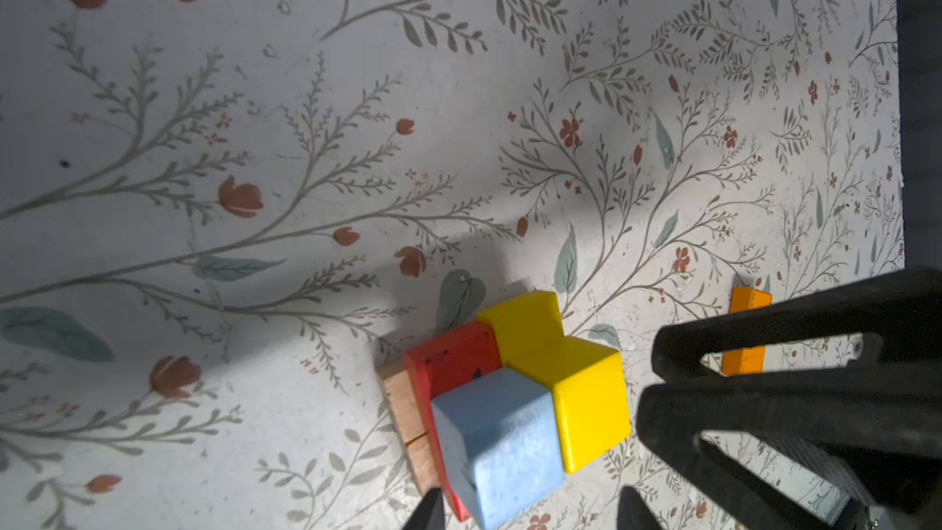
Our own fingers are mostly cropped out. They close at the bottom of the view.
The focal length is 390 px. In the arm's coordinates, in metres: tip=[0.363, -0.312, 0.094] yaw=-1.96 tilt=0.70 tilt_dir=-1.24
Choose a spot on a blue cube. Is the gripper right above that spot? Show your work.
Blue cube: pixel (500, 445)
Going straight down, the gripper lands at: (490, 480)
Error right in the picture ≈ 0.003 m
Error up in the picture ≈ 0.009 m
Picture right, in the arm's axes = (cos(yaw), sin(yaw)) = (cos(-1.96), sin(-1.96)) = (-0.379, -0.925)
Picture up, in the arm's axes = (-sin(yaw), cos(yaw)) = (0.925, -0.379)
Move = error right · picture right + error up · picture up = 0.003 · (-0.379, -0.925) + 0.009 · (0.925, -0.379) = (0.007, -0.006) m
Target = tip + move = (0.363, -0.312) + (0.007, -0.006) = (0.370, -0.318) m
Length of the move = √(0.007² + (-0.006)²) = 0.009 m
Lined up (within 0.02 m)? 0.009 < 0.02, so yes
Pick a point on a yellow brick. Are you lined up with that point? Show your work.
Yellow brick: pixel (524, 316)
Going straight down, the gripper lands at: (490, 480)
Error right in the picture ≈ 0.029 m
Error up in the picture ≈ 0.039 m
Picture right, in the arm's axes = (cos(yaw), sin(yaw)) = (cos(-1.96), sin(-1.96)) = (-0.379, -0.925)
Picture up, in the arm's axes = (-sin(yaw), cos(yaw)) = (0.925, -0.379)
Move = error right · picture right + error up · picture up = 0.029 · (-0.379, -0.925) + 0.039 · (0.925, -0.379) = (0.025, -0.042) m
Target = tip + move = (0.363, -0.312) + (0.025, -0.042) = (0.388, -0.354) m
Length of the move = √(0.025² + (-0.042)²) = 0.049 m
Lined up (within 0.02 m)? 0.049 ≥ 0.02, so no
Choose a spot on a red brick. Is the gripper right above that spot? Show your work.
Red brick: pixel (454, 354)
Going straight down, the gripper lands at: (490, 480)
Error right in the picture ≈ 0.001 m
Error up in the picture ≈ 0.029 m
Picture right, in the arm's axes = (cos(yaw), sin(yaw)) = (cos(-1.96), sin(-1.96)) = (-0.379, -0.925)
Picture up, in the arm's axes = (-sin(yaw), cos(yaw)) = (0.925, -0.379)
Move = error right · picture right + error up · picture up = 0.001 · (-0.379, -0.925) + 0.029 · (0.925, -0.379) = (0.026, -0.012) m
Target = tip + move = (0.363, -0.312) + (0.026, -0.012) = (0.389, -0.324) m
Length of the move = √(0.026² + (-0.012)²) = 0.029 m
Lined up (within 0.02 m)? 0.029 ≥ 0.02, so no
